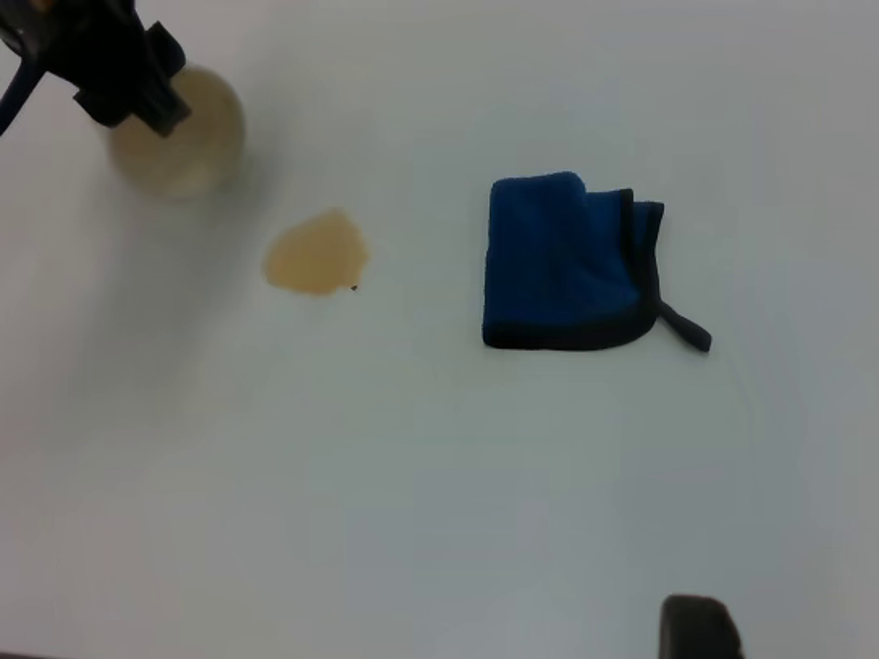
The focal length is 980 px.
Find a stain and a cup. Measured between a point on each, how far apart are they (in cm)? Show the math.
Stain: at (319, 256), depth ≈ 61.4 cm
Cup: at (178, 139), depth ≈ 62.0 cm
Offset in the image plane ≈ 11.5 cm
Depth offset = 62.0 − 61.4 = 0.6 cm
Distance = √(offset in the image plane² + depth offset²) = √(11.5² + 0.6²) = 11.5 cm
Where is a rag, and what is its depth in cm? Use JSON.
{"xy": [564, 262], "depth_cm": 59.1}
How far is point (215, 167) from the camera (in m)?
0.636
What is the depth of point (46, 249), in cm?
62.2
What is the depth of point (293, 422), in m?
0.549
